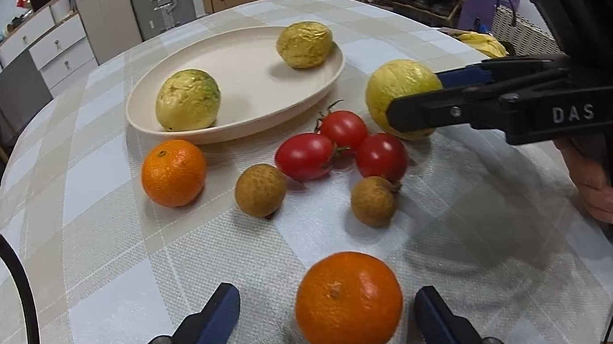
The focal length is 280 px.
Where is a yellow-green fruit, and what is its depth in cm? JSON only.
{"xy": [189, 99], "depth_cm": 14.9}
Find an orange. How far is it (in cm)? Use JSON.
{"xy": [348, 303], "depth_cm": 8.7}
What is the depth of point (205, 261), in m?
0.13
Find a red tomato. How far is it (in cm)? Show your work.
Position in the image: (381, 154)
Opposite edges: (357, 151), (407, 161)
Apparent span = √((407 − 357)² + (161 − 151)²) = 51 px
Actual span ≈ 2.8 cm
Distance = focal length × actual span / apparent span = 280 × 2.8 / 51 = 15.4 cm
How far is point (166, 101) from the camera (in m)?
0.14
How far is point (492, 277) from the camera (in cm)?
12.7
